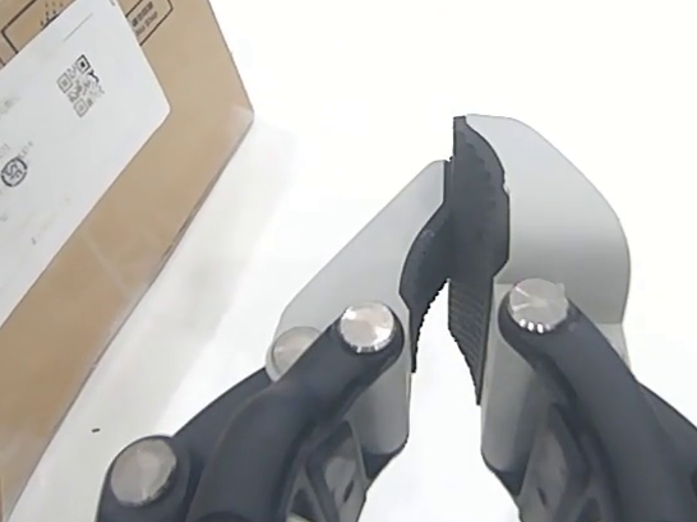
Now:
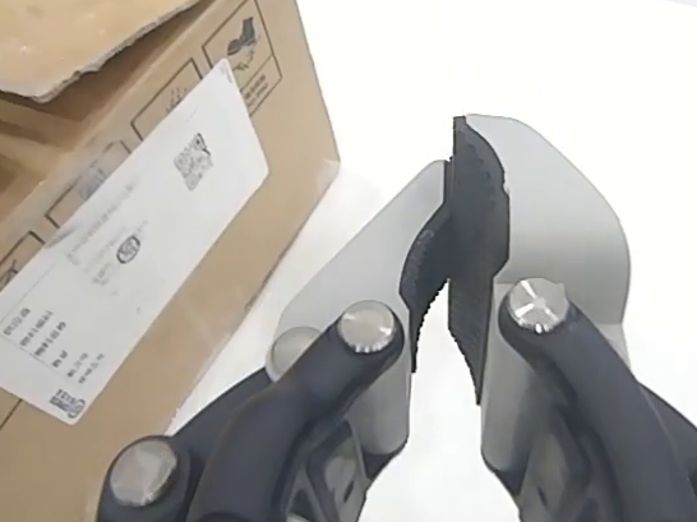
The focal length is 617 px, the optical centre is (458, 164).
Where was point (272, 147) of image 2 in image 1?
[171, 83]
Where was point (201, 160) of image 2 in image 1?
[88, 84]
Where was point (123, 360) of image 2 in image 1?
[21, 295]
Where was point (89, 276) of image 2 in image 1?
out of view
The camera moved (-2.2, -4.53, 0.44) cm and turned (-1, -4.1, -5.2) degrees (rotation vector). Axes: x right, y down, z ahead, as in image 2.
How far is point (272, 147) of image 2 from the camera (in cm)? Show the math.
In image 1: (171, 83)
Lens distortion: small
Without the rotation = (171, 83) rotated by (1, 4.1, 5.2) degrees = (231, 52)
Shift in y = 52 - 147 = -95 px
Pixels from centre = 52 - 164 = -112 px
Depth = (focal length · move down - pixels from centre · move ahead) / shift = (617 · (-4.53) - (-112) · 0.44) / (-95) = (-2795.01 - (-49.28)) / (-95) = -2745.73 / (-95) = 28.9 cm
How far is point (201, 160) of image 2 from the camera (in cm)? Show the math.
In image 1: (88, 84)
Lens distortion: small
Without the rotation = (88, 84) rotated by (1, 4.1, 5.2) degrees = (153, 46)
Shift in y = 46 - 160 = -114 px
Pixels from centre = 46 - 164 = -118 px
Depth = (focal length · move down - pixels from centre · move ahead) / shift = (617 · (-4.53) - (-118) · 0.44) / (-114) = (-2795.01 - (-51.92)) / (-114) = -2743.09 / (-114) = 24.1 cm
